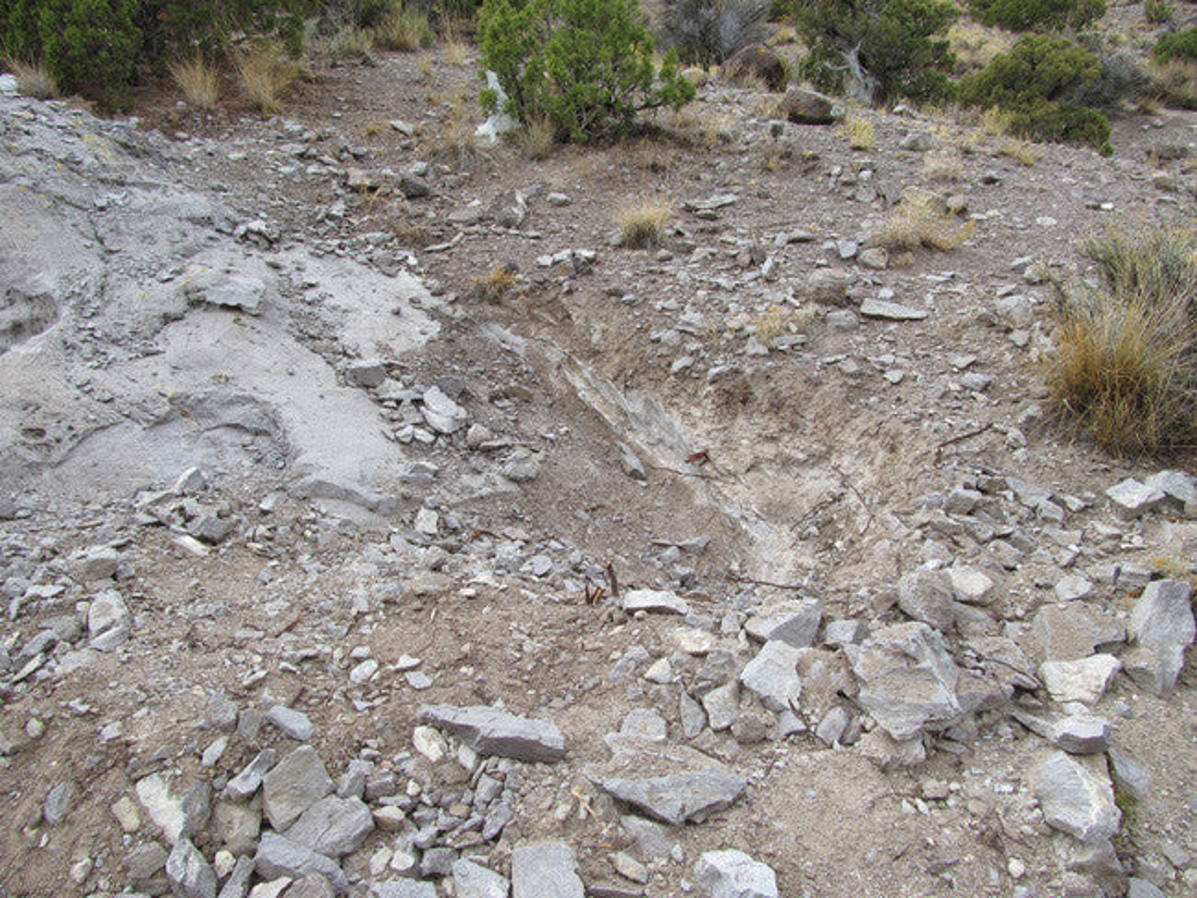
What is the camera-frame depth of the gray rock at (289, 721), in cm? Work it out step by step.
Edges: (266, 714), (313, 732)
Actual size across the line of sight ≈ 16.3 cm
Size in pixels = √((313 - 266)² + (732 - 714)²) = 50 px
Focal length ≈ 720 px
Distance = focal length · actual size / size in pixels = 720 · 16.3 / 50 = 234.7 cm
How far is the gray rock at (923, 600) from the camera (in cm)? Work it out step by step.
Edges: (933, 570), (933, 628)
Actual size across the line of sight ≈ 22.8 cm
Size in pixels = 628 - 570 = 58 px
Distance = focal length · actual size / size in pixels = 720 · 22.8 / 58 = 283.0 cm
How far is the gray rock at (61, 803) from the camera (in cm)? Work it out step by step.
Edges: (67, 780), (49, 825)
Actual size across the line of sight ≈ 13.9 cm
Size in pixels = √((67 - 49)² + (825 - 780)²) = 48 px
Distance = focal length · actual size / size in pixels = 720 · 13.9 / 48 = 208.5 cm
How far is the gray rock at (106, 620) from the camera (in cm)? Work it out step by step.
Edges: (109, 589), (109, 650)
Actual size across the line of sight ≈ 22.4 cm
Size in pixels = 650 - 589 = 61 px
Distance = focal length · actual size / size in pixels = 720 · 22.4 / 61 = 264.4 cm
